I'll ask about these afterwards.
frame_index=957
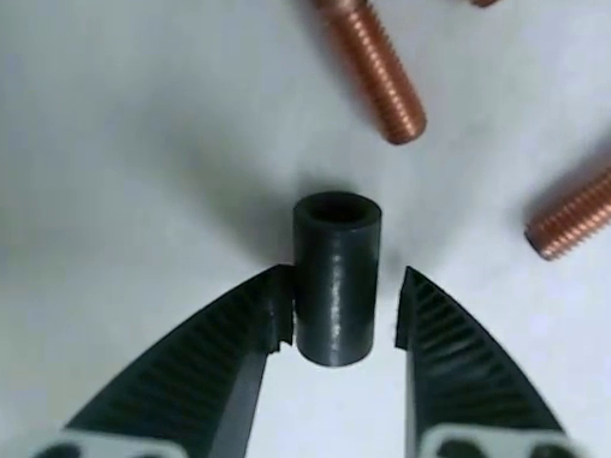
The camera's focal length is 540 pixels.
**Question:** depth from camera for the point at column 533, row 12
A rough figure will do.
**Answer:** approx. 10 centimetres

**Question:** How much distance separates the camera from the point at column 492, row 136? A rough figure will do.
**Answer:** approx. 11 centimetres

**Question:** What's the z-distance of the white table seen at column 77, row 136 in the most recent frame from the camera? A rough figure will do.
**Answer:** approx. 12 centimetres

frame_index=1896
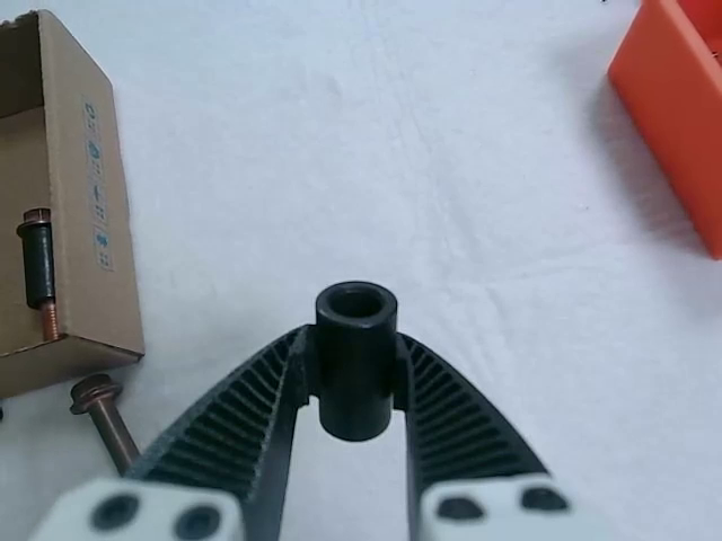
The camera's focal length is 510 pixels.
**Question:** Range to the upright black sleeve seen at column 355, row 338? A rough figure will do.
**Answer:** approx. 12 centimetres

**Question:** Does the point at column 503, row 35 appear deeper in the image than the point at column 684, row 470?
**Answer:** yes

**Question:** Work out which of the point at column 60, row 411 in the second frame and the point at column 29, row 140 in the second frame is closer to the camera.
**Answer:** the point at column 60, row 411 in the second frame

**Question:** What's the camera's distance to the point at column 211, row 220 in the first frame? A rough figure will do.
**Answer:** approx. 13 centimetres

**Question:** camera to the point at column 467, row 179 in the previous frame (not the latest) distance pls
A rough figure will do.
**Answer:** approx. 12 centimetres

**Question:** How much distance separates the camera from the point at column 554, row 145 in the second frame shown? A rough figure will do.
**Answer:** approx. 23 centimetres

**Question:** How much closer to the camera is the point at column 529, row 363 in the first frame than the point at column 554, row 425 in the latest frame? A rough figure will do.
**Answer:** 5 centimetres

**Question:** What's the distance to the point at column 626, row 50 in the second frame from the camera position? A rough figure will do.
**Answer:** approx. 22 centimetres

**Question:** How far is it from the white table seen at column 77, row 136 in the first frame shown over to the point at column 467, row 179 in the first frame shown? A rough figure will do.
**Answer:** approx. 9 centimetres

